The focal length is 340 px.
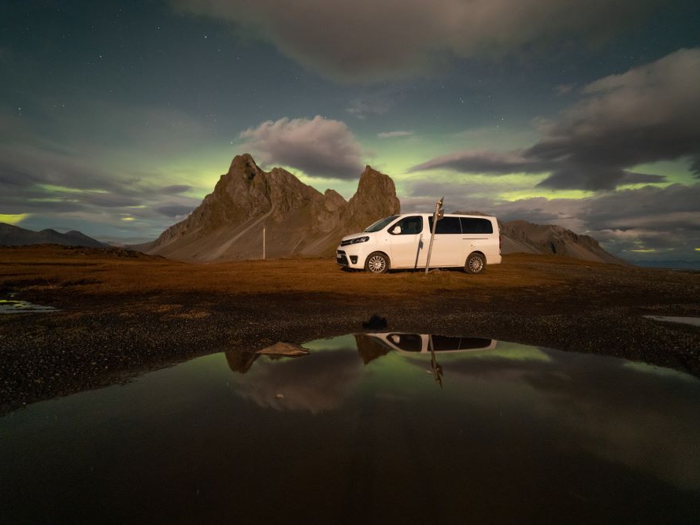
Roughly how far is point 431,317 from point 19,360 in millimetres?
6047

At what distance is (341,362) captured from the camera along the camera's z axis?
13.6 ft

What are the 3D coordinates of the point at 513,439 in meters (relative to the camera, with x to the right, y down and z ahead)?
(1.20, 1.31, 2.51)

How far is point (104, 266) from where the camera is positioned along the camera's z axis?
19.3m

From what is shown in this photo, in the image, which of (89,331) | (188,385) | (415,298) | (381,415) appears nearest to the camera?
(381,415)

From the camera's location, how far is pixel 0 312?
6.83 m

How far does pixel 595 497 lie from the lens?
1.94 metres

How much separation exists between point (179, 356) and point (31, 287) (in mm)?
10151

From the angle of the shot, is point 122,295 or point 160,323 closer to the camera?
point 160,323

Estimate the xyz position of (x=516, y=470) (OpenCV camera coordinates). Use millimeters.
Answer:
(1054, 1318, 2152)

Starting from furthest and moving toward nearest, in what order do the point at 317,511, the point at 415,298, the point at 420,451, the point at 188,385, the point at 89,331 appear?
the point at 415,298
the point at 89,331
the point at 188,385
the point at 420,451
the point at 317,511

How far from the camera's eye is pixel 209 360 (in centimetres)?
421

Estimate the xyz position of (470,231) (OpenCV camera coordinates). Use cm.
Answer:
(461, -119, 1303)

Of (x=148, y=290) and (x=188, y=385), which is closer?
(x=188, y=385)

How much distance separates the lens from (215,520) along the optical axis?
1.74 m

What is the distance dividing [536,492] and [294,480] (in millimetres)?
1420

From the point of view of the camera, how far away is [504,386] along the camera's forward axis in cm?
349

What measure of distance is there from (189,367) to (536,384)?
3827mm

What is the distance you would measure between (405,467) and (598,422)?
1.82 m

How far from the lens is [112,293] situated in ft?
30.4

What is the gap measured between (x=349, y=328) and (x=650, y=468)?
411 cm

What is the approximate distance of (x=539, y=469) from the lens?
2159 millimetres

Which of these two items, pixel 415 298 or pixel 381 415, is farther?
pixel 415 298
